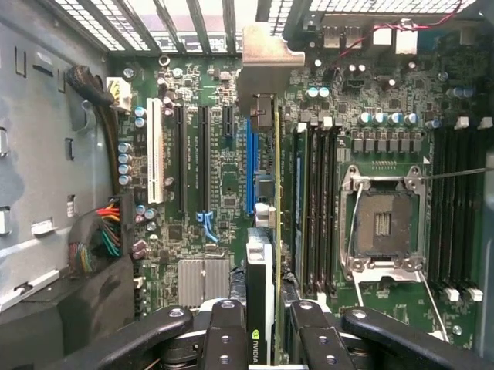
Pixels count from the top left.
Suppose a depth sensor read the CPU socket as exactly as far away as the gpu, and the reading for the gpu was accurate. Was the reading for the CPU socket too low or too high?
too low

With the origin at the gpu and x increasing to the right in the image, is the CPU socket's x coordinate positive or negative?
positive

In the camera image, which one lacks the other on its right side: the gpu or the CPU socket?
the CPU socket

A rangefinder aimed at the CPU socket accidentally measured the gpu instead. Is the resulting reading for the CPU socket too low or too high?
too low

